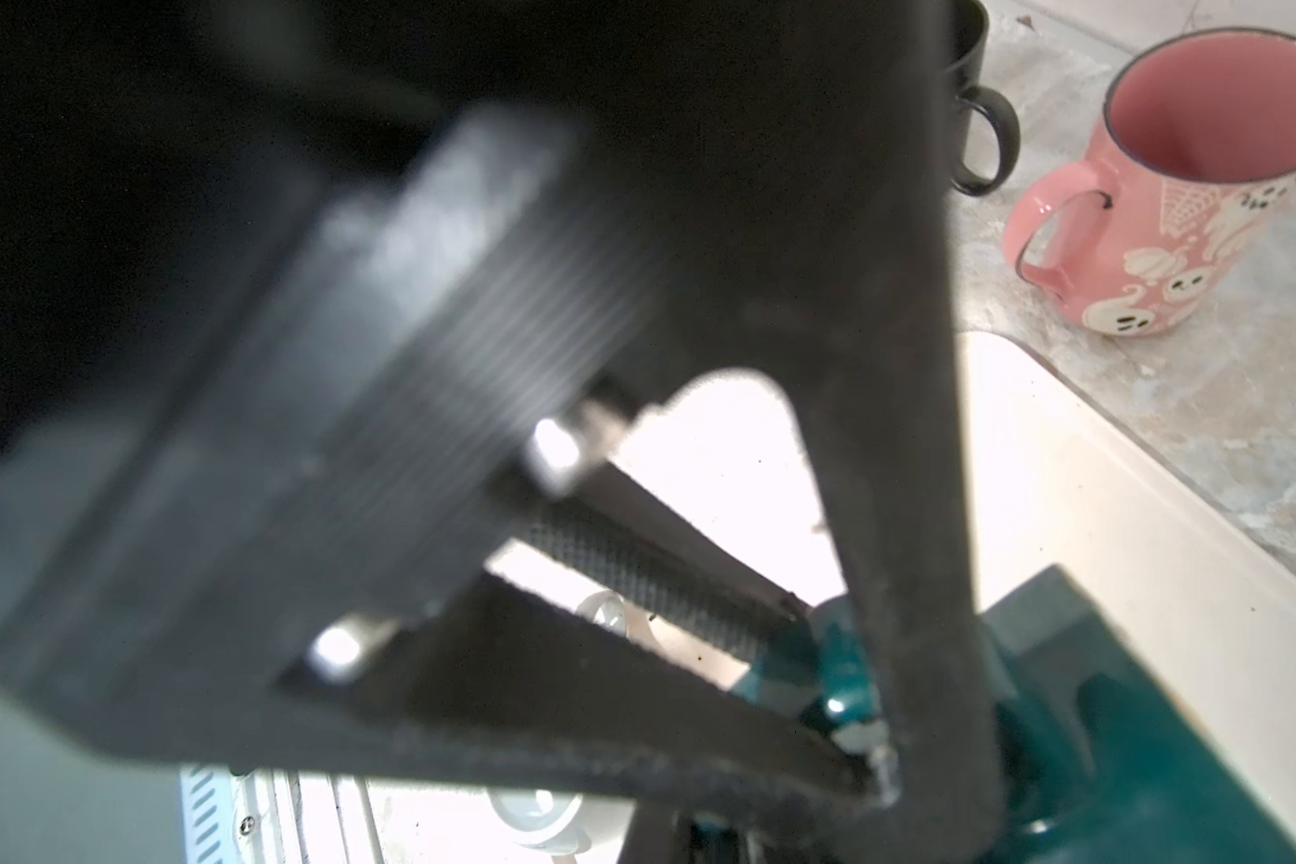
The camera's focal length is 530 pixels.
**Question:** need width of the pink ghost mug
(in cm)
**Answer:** 8.7

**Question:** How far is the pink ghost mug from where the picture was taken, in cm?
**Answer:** 25.4

